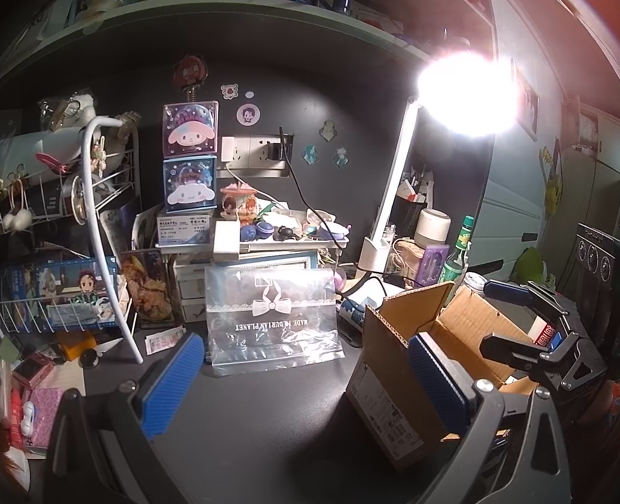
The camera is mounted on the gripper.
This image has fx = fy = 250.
depth order pixel (327, 64) vs pixel (392, 126) - farther ... Pixel (392, 126)
pixel (497, 204) vs pixel (335, 382) depth delta ... 42.6 centimetres
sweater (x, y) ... No sweater visible
camera proximity the cardboard box at pixel (389, 371) vs pixel (152, 394) ... Pixel (152, 394)
